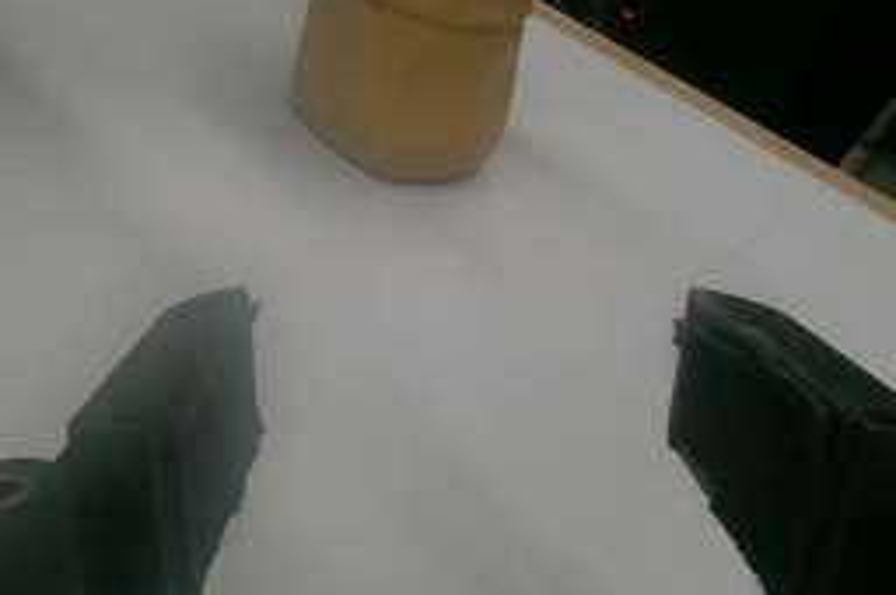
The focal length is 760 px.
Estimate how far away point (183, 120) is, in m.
0.271
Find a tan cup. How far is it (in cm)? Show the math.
Location: (407, 50)
Opposite edges: (309, 18), (517, 66)
Size in the image = sqrt((517 - 309)^2 + (66 - 18)^2) = 213 px
Actual size ≈ 7.6 cm
Distance = focal length * actual size / size in the image = 760 * 7.6 / 213 = 27.1 cm
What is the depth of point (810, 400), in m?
0.078
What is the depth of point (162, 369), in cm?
8.1
